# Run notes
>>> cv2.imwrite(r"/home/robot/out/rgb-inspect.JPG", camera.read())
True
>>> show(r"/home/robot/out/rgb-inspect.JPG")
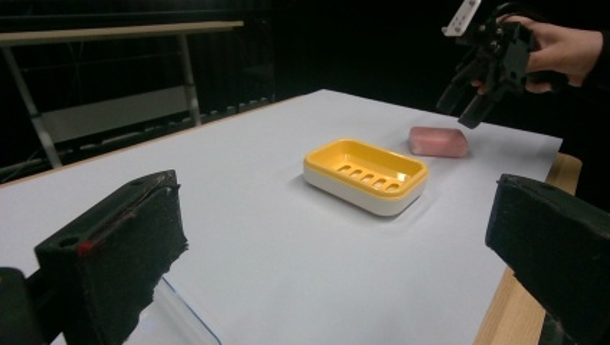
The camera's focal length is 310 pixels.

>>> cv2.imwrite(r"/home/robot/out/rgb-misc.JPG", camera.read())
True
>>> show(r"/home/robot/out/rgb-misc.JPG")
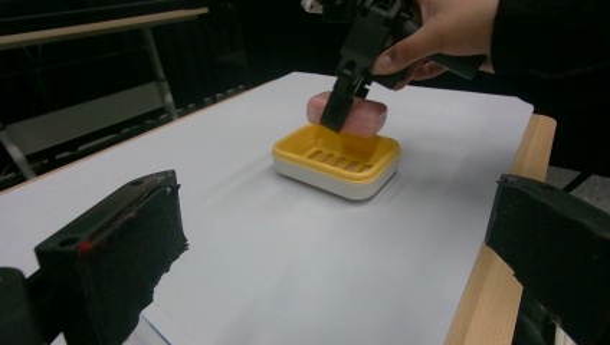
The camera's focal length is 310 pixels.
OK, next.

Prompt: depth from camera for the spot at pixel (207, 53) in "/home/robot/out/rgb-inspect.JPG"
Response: Roughly 219.2cm.

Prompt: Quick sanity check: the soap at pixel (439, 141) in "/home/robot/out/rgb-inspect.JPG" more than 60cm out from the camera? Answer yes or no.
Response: No.

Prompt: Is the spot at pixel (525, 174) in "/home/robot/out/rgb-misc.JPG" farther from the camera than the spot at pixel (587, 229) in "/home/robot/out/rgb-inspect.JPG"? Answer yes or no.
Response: Yes.

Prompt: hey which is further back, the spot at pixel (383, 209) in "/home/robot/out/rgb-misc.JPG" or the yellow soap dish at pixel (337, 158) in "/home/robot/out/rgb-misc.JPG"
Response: The yellow soap dish at pixel (337, 158) in "/home/robot/out/rgb-misc.JPG".

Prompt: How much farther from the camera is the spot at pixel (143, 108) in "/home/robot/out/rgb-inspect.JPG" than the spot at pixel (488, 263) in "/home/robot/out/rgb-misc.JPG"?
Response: 141.4cm.

